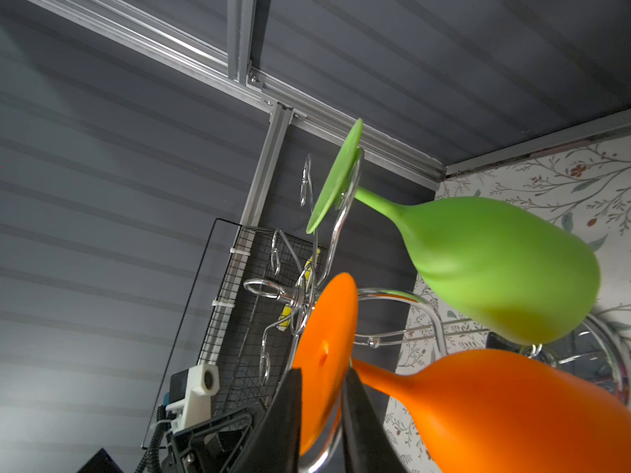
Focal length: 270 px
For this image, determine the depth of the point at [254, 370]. 505 millimeters
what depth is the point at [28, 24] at 410 millimeters
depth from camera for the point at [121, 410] 450 millimeters
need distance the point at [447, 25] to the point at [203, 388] 476 millimeters
